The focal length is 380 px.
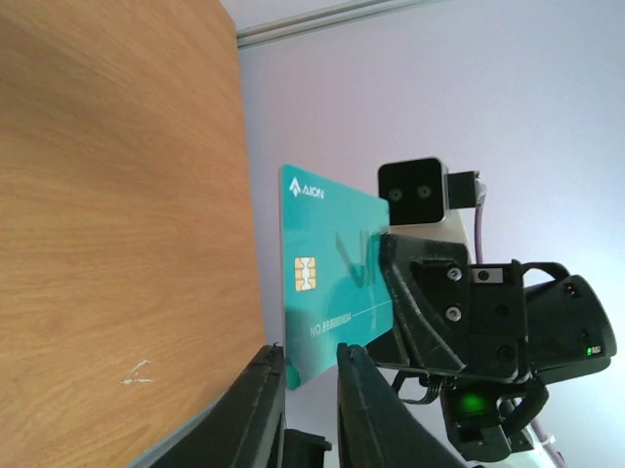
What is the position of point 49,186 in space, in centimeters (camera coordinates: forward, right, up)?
(31.3, -21.5, 3.7)

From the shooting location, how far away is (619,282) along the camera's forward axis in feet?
2.103

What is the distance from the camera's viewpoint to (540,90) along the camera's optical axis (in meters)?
0.697

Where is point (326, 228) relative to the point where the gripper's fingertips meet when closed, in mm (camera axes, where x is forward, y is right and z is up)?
(15, 4, 35)

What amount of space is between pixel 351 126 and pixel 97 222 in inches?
21.58

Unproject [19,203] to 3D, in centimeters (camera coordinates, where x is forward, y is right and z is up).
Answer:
(28.5, -21.9, 2.1)

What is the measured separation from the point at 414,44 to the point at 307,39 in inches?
8.91

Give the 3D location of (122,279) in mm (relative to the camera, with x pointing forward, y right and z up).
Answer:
(382, -188, -49)

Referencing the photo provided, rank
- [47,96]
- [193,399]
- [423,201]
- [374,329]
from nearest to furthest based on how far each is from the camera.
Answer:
[374,329], [423,201], [47,96], [193,399]

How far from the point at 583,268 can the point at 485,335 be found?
0.610 meters

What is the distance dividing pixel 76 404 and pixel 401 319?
0.293 metres

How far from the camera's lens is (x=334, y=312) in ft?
0.368

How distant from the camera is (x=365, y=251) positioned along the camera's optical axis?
0.139 meters

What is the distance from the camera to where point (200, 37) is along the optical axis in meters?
0.633

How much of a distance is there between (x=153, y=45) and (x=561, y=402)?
847mm

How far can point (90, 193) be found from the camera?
35.5 cm

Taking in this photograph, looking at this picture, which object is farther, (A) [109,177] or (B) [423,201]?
(A) [109,177]

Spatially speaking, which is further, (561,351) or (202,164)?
(202,164)

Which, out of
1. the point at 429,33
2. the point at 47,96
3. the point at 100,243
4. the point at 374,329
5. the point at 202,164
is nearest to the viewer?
the point at 374,329

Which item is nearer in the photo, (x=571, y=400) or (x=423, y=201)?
(x=423, y=201)

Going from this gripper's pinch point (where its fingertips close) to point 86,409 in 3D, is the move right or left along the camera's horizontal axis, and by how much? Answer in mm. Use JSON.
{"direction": "left", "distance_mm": 189}

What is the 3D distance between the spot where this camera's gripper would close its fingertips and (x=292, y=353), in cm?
1.0

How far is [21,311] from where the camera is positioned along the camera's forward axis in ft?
0.909

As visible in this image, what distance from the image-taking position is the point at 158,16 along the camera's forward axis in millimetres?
514

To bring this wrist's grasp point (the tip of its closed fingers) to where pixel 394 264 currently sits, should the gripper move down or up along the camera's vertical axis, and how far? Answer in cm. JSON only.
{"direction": "up", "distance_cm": 2.1}

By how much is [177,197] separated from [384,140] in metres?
0.436

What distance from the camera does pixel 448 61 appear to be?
74.5 centimetres
